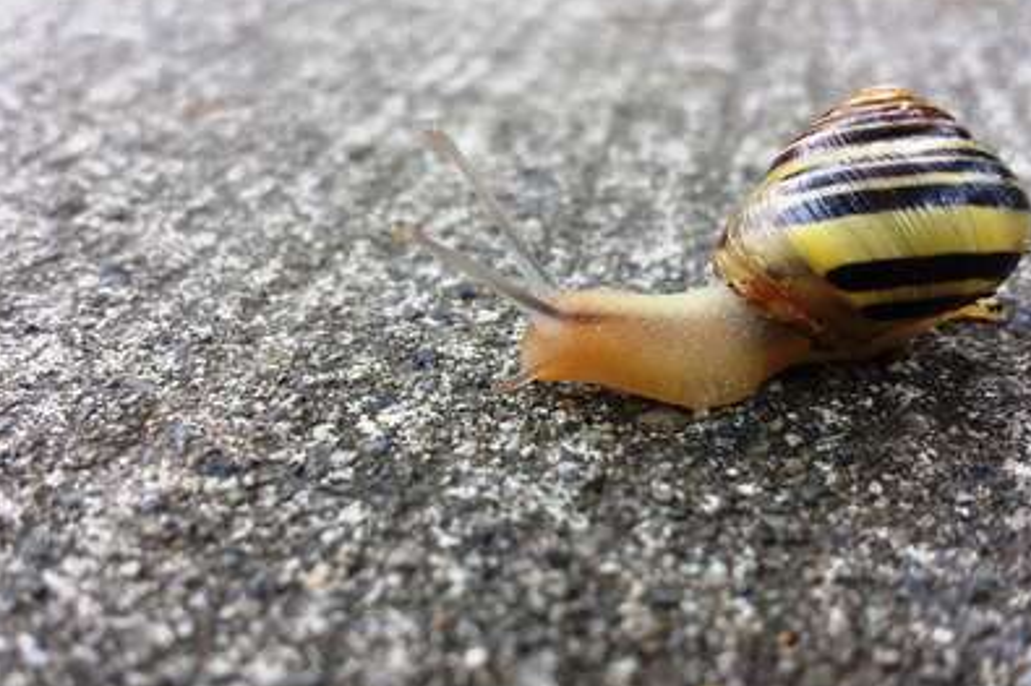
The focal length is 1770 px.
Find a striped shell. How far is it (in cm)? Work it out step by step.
Location: (878, 223)
Opposite edges: (716, 267), (1016, 183)
Span in pixels = sqrt((1016 - 716)^2 + (267 - 183)^2) = 312 px
Real span: about 1.9 cm
Distance from the camera = focal length * real span / span in pixels = 1770 * 1.9 / 312 = 10.8 cm
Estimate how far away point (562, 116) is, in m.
0.153
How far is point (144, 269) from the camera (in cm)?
12.3
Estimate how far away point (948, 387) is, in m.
0.112
